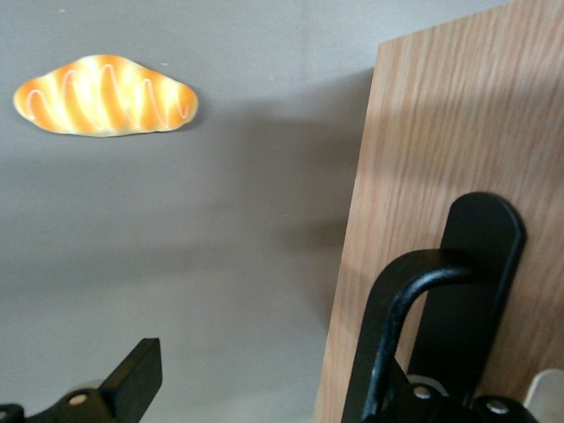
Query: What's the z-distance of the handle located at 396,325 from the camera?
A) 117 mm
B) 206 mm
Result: A) 117 mm
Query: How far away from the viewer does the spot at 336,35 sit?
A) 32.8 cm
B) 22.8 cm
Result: A) 32.8 cm
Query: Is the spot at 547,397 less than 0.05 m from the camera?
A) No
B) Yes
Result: A) No
